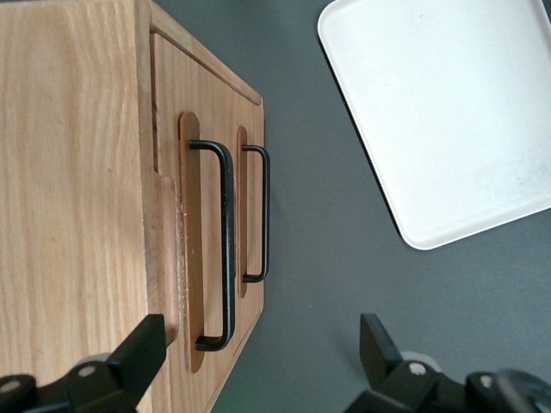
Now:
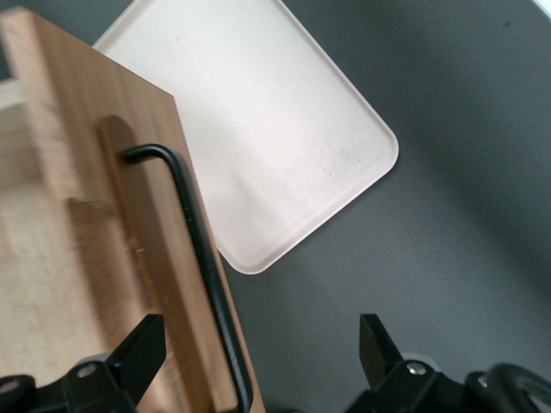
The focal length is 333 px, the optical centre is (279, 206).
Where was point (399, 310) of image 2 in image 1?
[538, 316]
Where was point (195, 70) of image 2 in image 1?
[428, 50]
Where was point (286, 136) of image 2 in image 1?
[494, 137]
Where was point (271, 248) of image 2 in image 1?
[442, 231]
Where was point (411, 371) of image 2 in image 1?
on the gripper
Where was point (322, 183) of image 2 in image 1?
[511, 189]
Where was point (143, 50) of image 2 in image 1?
[383, 16]
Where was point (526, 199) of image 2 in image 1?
out of view
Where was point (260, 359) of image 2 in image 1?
[393, 323]
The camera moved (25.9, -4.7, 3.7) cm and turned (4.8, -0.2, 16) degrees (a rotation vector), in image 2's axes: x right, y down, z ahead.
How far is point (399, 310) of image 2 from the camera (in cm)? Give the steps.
In image 1: (538, 316)
Lens distortion: small
With the camera's turn undone = (538, 316) rotated by (-4.8, 0.2, -16) degrees = (570, 269)
Shift in x = 570 - 399 = 171 px
Pixels from centre = 570 - 279 = 291 px
Depth = (focal length · move right - pixels from centre · move ahead) / shift = (333 · 25.9 - 291 · 3.7) / 171 = (8624.7 - 1076.7) / 171 = 7548 / 171 = 44.1 cm
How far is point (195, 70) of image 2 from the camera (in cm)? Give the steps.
In image 1: (428, 50)
Lens distortion: small
With the camera's turn undone = (428, 50) rotated by (-4.8, 0.2, -16) degrees = (380, 49)
Shift in x = 380 - 195 = 185 px
Pixels from centre = 380 - 279 = 101 px
Depth = (focal length · move right - pixels from centre · move ahead) / shift = (333 · 25.9 - 101 · 3.7) / 185 = (8624.7 - 373.7) / 185 = 8251 / 185 = 44.6 cm
